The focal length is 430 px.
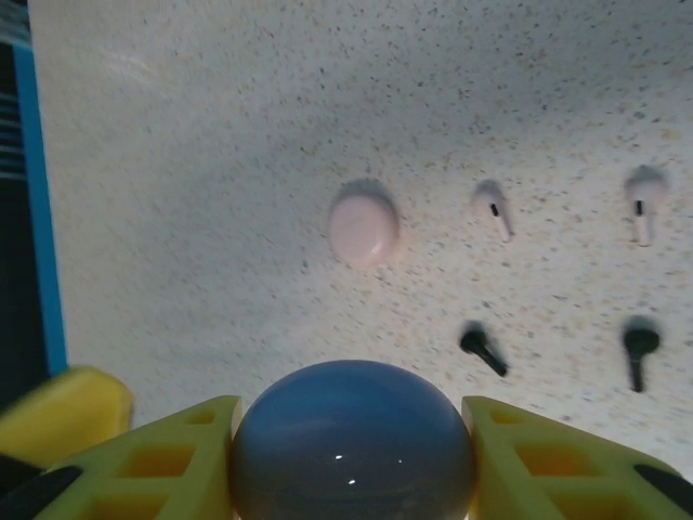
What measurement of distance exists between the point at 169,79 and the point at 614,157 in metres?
0.38

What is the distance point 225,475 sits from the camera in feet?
0.25

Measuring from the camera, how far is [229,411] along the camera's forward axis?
0.08m

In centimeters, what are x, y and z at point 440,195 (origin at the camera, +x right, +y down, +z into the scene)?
(5.7, -4.3, 26.4)

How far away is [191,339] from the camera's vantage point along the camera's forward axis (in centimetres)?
39.6

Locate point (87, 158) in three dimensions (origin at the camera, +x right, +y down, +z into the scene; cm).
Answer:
(-30.0, -12.1, 48.2)

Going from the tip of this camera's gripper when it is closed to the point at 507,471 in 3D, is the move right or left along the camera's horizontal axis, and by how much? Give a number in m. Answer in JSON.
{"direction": "right", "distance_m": 0.023}

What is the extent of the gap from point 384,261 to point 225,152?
0.18 m

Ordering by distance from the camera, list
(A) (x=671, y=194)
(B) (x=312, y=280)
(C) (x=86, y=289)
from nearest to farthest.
(A) (x=671, y=194), (B) (x=312, y=280), (C) (x=86, y=289)

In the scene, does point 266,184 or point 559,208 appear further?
point 266,184

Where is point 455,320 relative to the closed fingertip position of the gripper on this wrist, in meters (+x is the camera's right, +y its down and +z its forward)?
(0.065, 0.000, 0.168)

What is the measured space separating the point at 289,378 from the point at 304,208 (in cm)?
24.6

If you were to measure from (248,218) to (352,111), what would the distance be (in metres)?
0.12

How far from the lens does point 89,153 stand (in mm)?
480

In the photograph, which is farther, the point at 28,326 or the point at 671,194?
the point at 28,326

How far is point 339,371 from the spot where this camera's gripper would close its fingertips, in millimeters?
18

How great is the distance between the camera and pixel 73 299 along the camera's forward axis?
20.21 inches

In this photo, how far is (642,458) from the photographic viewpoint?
0.07m

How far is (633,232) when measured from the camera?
21.1 centimetres

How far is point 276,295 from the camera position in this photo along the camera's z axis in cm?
33.7

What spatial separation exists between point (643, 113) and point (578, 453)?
0.670 ft

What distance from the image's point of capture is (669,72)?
0.20 m

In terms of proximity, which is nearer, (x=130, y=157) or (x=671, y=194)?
(x=671, y=194)

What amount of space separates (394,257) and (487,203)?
70 millimetres

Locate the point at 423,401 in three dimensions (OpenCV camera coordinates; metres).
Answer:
(0.014, 0.026, 0.079)

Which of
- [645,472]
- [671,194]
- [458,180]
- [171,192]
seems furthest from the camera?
[171,192]

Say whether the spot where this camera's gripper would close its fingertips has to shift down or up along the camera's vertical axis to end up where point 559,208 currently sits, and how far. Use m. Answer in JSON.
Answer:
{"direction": "up", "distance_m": 0.065}
